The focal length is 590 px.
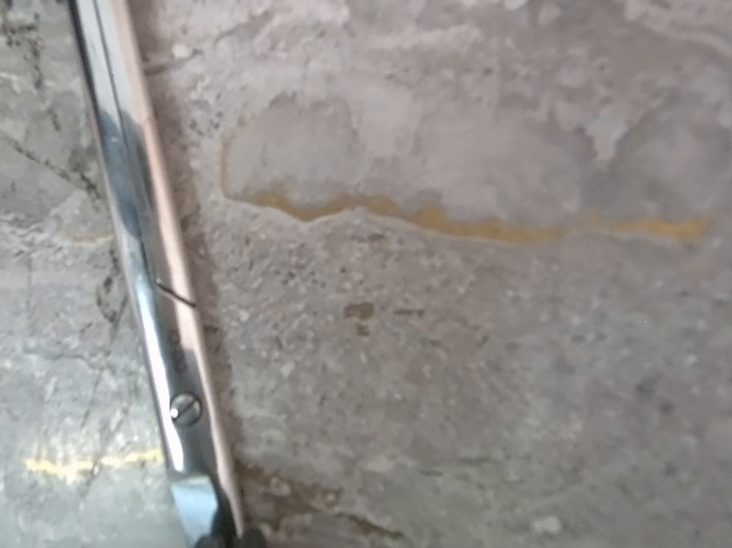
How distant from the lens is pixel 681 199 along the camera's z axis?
0.09m

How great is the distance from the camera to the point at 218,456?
9.6 cm

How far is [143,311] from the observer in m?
0.09

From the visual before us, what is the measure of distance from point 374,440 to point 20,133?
0.07 meters

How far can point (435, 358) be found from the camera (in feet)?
0.31

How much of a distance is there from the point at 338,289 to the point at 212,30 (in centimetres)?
4.3

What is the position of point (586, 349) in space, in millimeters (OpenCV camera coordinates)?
(30, 10, 95)

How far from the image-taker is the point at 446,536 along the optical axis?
3.99 inches

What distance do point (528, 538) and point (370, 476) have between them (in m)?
0.03

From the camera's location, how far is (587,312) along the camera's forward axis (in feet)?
0.31

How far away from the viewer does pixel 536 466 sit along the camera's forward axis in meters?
0.10

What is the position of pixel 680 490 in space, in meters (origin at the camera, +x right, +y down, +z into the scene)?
(0.043, 0.029, 0.100)

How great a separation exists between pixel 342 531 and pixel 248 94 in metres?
0.07

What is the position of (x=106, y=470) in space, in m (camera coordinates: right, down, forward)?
(-0.047, 0.033, 0.099)

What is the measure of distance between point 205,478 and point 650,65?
0.286ft

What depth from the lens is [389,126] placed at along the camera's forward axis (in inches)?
3.48

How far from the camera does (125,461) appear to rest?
99mm

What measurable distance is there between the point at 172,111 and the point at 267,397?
4.6 centimetres
